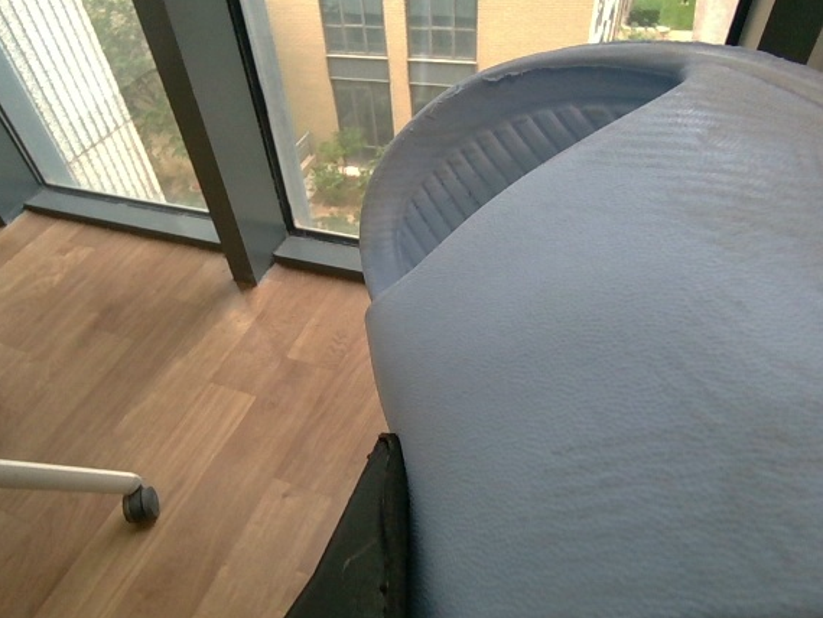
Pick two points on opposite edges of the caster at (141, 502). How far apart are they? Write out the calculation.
Physical size ≈ 5.3 cm
Opposite edges: (141, 487), (141, 523)
Size in the image = 523 - 487 = 36 px
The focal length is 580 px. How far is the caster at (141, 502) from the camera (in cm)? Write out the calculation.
Distance = focal length × physical size / size in the image = 580 × 5.3 / 36 = 85.4 cm
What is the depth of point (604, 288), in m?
0.074
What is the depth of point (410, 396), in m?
0.086
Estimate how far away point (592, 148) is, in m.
0.094
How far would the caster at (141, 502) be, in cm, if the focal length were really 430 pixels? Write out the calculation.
Distance = focal length × physical size / size in the image = 430 × 5.3 / 36 = 63.3 cm
